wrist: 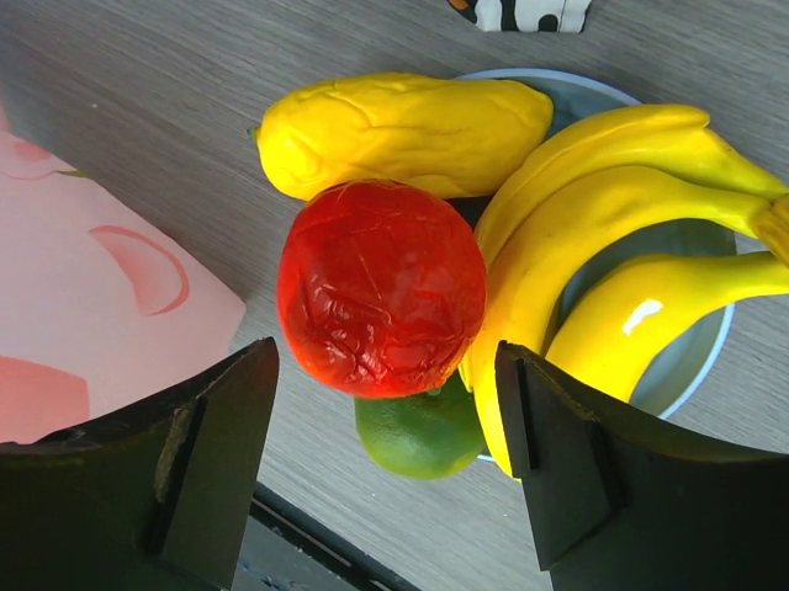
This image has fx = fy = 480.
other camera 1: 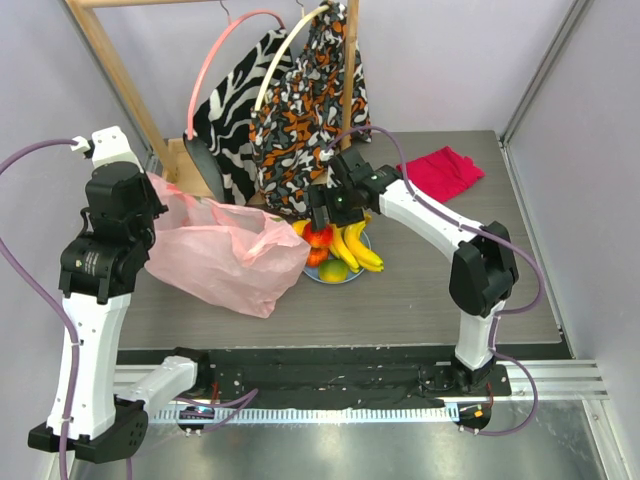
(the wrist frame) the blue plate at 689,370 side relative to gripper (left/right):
Right.
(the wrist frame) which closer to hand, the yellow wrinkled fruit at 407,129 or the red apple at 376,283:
The red apple.
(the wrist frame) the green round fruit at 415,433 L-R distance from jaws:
Right 0.011 meters.
